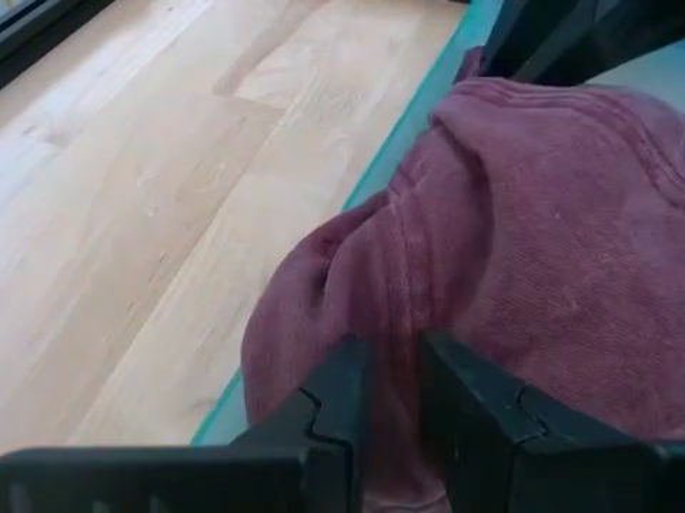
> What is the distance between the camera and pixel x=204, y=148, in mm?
Depth: 223 mm.
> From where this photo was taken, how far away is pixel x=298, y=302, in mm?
119 mm from the camera.
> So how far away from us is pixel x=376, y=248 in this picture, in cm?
It's 11.8 cm away.
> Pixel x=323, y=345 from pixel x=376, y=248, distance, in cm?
Roughly 2.8 cm.
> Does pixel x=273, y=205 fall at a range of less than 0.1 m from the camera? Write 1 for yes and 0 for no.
0
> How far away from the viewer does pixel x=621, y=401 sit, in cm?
Looks like 10.9 cm.
